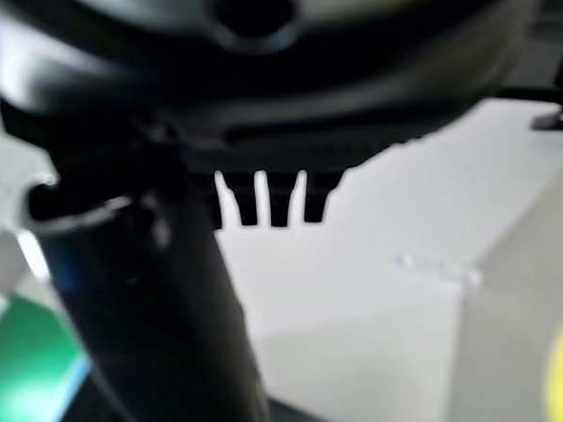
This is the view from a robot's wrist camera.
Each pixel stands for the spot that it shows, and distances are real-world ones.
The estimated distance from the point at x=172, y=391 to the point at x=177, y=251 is 3.3 cm.
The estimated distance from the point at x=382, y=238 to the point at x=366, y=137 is 86.2 cm.
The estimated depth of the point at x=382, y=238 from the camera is 86.9 cm.
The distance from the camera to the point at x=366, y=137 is 6.2 cm.
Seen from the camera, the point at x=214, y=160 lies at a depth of 6.9 cm.
